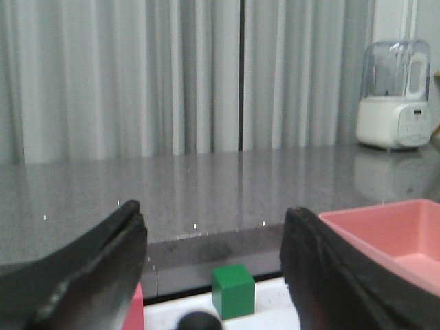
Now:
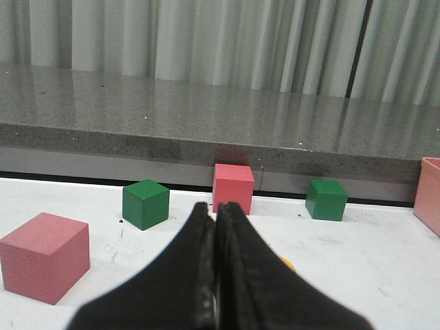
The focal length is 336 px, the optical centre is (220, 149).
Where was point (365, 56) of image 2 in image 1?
[248, 109]
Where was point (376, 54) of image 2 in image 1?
[258, 106]
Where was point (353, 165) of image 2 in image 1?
[255, 239]
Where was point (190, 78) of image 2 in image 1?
[70, 156]
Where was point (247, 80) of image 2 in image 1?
[136, 148]
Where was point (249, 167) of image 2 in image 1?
hidden
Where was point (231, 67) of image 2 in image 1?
[116, 136]
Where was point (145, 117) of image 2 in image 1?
out of view
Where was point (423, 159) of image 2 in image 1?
[320, 216]
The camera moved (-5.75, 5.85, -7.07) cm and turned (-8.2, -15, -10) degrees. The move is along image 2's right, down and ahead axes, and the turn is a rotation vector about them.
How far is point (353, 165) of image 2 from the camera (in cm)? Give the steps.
Match in image 1: (255, 239)
Lens distortion: small
Corrected for the turn = (255, 239) rotated by (8.2, 15, 10) degrees = (333, 205)
Parallax in y = 205 - 165 = 40 px
Pixels from centre = 205 - 149 = 56 px
Depth = (focal length × move down - pixels from centre × move ahead) / parallax = (336 × 5.85 - 56 × (-7.07)) / 40 = (1965.6 - (-395.92)) / 40 = 2361.52 / 40 = 59.0 cm
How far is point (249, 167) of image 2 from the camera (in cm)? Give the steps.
Match in image 1: hidden, so can't triangulate
Depth ≈ 56.7 cm
